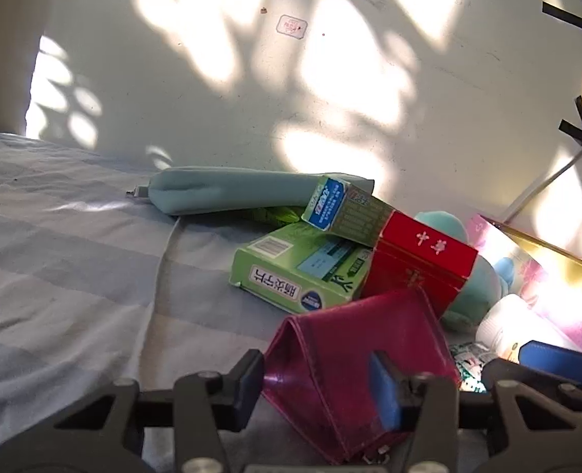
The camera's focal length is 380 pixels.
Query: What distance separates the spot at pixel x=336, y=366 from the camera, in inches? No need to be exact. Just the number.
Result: 6
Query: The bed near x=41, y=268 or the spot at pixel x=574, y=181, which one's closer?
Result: bed near x=41, y=268
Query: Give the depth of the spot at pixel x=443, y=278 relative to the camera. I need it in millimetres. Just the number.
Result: 201
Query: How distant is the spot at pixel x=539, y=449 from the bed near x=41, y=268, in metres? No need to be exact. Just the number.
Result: 0.25
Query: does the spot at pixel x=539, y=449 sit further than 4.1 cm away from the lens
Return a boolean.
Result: True
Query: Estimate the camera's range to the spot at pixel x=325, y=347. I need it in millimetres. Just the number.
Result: 147
